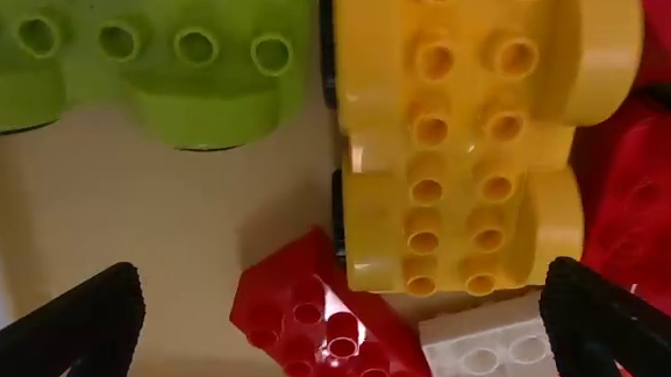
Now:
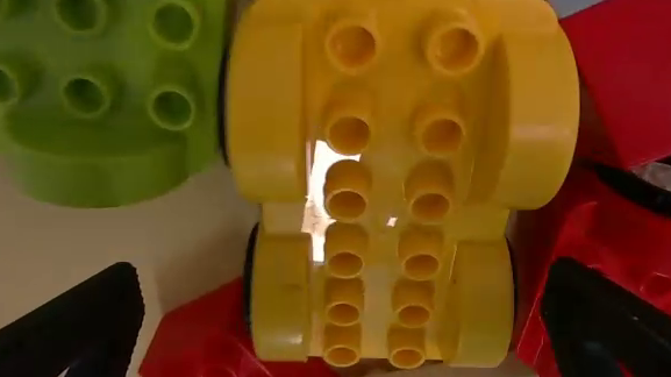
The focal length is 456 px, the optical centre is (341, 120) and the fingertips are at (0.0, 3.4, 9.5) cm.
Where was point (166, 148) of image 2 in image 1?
[263, 95]
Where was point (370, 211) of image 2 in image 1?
[450, 137]
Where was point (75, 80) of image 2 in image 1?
[187, 34]
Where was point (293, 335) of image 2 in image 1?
[382, 263]
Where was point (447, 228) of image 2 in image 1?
[518, 151]
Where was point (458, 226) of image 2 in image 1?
[529, 148]
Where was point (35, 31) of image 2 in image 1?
out of view
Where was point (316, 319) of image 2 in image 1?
[399, 250]
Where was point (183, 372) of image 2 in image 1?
[272, 315]
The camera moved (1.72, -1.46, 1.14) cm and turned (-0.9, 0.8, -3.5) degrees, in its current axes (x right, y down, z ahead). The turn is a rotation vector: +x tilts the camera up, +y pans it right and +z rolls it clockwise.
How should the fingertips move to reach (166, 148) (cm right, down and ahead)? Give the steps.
In image 1: (263, 95)
Lens distortion: small
With the camera's turn undone = (263, 95) rotated by (0.9, -0.8, 3.5) degrees = (258, 83)
Parallax in x = 258 - 166 = 92 px
Pixels from centre = 258 - 341 = -83 px
Depth = (focal length · move right - pixels from centre · move ahead) / parallax = (456 · 1.72 - (-83) · 1.14) / 92 = (784.32 - (-94.62)) / 92 = 878.94 / 92 = 9.6 cm
Right of the camera = (x - centre x) · depth / focal length = (166 - 341) · 9.6 / 456 = -3.7 cm
Down from the camera = (y - centre y) · depth / focal length = (148 - 120) · 9.6 / 456 = 0.6 cm
Offset = (right, down, depth) - fingertips = (-3.7, 0.6, 9.6) - (0.0, 3.4, 9.5) = (-3.7, -2.8, 0.1) cm
Would closing now pinch that exact spot? no
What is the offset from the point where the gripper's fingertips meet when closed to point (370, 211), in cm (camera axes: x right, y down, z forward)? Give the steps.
In image 1: (450, 137)
Lens distortion: small
With the camera's turn undone = (450, 137) rotated by (0.9, -0.8, 3.5) degrees = (442, 136)
Parallax in y = 136 - 211 = -75 px
Pixels from centre = 136 - 120 = 16 px
Depth = (focal length · move down - pixels from centre · move ahead) / parallax = (456 · (-1.46) - 16 · 1.14) / (-75) = (-665.76 - 18.24) / (-75) = -684 / (-75) = 9.1 cm
Right of the camera = (x - centre x) · depth / focal length = (370 - 341) · 9.1 / 456 = 0.6 cm
Down from the camera = (y - centre y) · depth / focal length = (211 - 120) · 9.1 / 456 = 1.8 cm
Offset = (right, down, depth) - fingertips = (0.6, 1.8, 9.1) - (0.0, 3.4, 9.5) = (0.6, -1.6, -0.4) cm
Would closing now pinch that exact spot? maybe
